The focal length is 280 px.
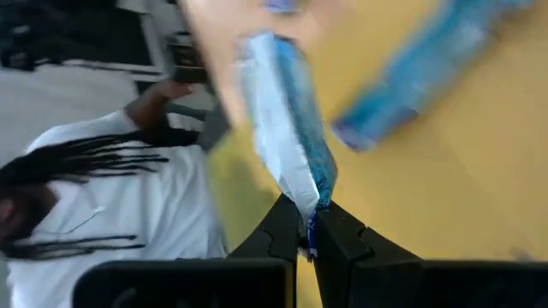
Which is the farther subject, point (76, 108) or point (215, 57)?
point (76, 108)

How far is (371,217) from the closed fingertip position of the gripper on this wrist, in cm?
12.7

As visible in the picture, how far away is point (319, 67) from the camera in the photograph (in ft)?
0.797

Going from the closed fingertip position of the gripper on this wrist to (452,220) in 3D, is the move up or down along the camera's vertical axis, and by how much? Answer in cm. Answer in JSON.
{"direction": "down", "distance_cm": 2.1}

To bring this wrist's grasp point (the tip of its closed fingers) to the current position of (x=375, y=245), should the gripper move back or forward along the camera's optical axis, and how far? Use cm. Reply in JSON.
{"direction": "back", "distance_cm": 4.4}

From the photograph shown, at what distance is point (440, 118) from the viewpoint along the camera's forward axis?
0.172 metres

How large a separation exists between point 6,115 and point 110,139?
160.4 centimetres

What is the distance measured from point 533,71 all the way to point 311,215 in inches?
5.60

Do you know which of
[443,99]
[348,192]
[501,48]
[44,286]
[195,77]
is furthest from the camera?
[44,286]

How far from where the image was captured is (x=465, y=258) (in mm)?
167

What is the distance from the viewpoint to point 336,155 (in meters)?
0.235

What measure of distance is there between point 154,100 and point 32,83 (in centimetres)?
168.1

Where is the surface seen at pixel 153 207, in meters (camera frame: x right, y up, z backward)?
(-0.306, -0.129, -0.695)

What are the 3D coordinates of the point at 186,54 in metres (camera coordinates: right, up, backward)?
(-0.117, 0.133, -0.362)

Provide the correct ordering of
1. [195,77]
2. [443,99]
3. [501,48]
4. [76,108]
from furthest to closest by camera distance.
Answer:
[76,108] → [195,77] → [443,99] → [501,48]

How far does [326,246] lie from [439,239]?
13.9 cm

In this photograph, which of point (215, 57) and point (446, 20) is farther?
point (215, 57)

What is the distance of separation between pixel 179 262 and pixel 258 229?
39 mm

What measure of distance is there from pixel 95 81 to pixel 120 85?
165mm

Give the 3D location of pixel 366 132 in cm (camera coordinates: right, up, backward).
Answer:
(5.9, 1.6, -18.3)

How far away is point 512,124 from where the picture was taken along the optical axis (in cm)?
14.5

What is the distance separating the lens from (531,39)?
0.139 meters

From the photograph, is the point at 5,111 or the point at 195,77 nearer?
the point at 195,77

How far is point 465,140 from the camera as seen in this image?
0.163 m

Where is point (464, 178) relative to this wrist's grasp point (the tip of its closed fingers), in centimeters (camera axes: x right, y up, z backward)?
(10.2, 0.5, -5.5)

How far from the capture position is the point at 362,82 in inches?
8.34

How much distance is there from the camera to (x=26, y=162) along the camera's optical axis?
0.626 m
